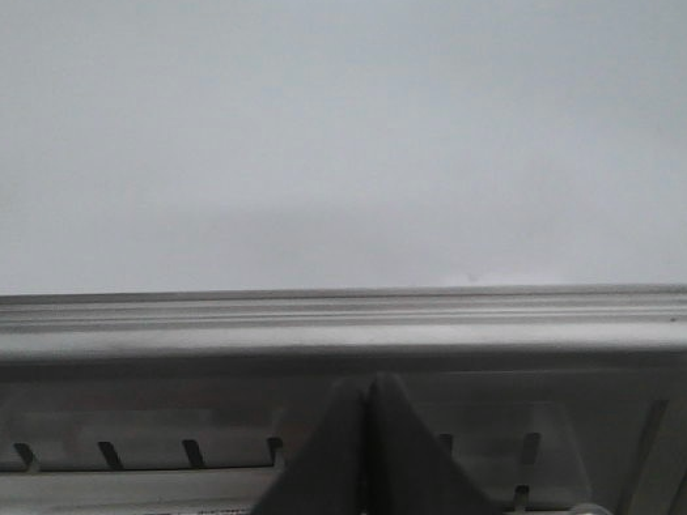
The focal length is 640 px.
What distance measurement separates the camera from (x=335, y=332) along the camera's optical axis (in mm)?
188

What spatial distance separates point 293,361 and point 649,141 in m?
0.125

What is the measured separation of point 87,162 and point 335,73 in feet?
0.265

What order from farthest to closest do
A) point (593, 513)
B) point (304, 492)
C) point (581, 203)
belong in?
1. point (593, 513)
2. point (581, 203)
3. point (304, 492)

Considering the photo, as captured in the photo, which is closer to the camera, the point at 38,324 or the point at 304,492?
the point at 304,492

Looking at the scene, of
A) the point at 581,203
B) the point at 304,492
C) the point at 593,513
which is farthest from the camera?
the point at 593,513

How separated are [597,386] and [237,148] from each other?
13.6 centimetres

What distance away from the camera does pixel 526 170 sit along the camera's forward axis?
0.191 meters

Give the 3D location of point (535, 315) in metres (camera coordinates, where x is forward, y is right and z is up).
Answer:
(0.184, 0.056, -0.017)

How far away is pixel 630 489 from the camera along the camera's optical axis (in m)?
0.302

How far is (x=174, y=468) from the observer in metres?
0.326

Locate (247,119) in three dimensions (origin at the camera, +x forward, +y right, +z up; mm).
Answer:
(198, -29, 42)

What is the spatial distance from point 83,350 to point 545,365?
13.6 centimetres

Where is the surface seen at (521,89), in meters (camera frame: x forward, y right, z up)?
(0.193, 0.054, 0.051)

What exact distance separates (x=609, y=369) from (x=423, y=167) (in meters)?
0.082

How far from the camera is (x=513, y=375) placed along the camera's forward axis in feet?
0.646

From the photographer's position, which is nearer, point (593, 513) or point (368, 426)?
point (368, 426)

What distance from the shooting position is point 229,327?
192 mm

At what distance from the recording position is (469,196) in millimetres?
191

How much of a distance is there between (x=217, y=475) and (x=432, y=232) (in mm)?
194

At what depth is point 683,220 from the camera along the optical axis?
186 mm

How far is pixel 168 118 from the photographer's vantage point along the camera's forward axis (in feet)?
0.655
